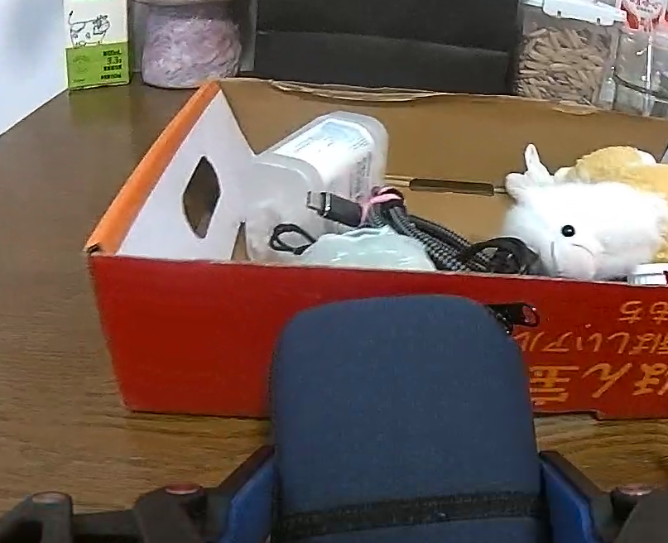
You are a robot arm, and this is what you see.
Pixel (580, 312) to pixel (264, 378), how far? In mm, please.
Answer: It's about 113 millimetres.
Pixel (477, 509) to pixel (16, 340), how far? In mm, please.
Answer: It's about 237 millimetres.
Pixel (276, 180) to pixel (276, 377), how far? In mm, please.
Answer: It's about 148 millimetres.
farther from camera: pixel (276, 377) than pixel (264, 378)?
Answer: Nope
Need to know if pixel (477, 509) is further from the camera than pixel (16, 340).
Answer: Nope
Depth reading at pixel (580, 312)? In mm, please.
Answer: Close to 198 millimetres.
